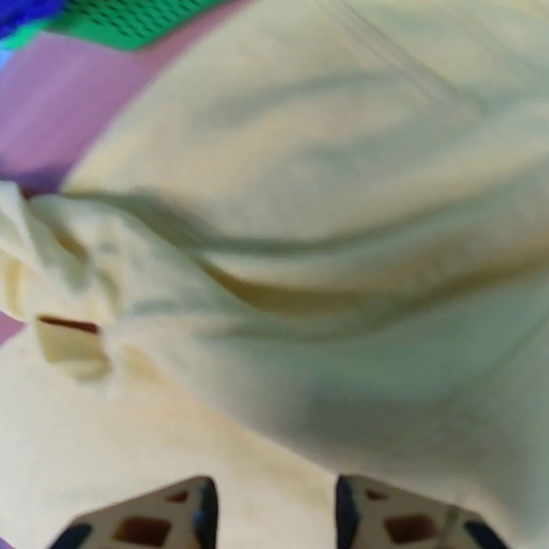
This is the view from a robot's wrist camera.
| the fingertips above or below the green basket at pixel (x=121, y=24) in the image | below |
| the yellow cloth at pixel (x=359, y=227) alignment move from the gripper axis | right by 3 cm, up by 4 cm |
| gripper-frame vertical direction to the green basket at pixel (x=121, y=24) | up |
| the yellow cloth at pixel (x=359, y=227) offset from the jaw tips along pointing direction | 9 cm |
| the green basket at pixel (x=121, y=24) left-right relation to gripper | left |
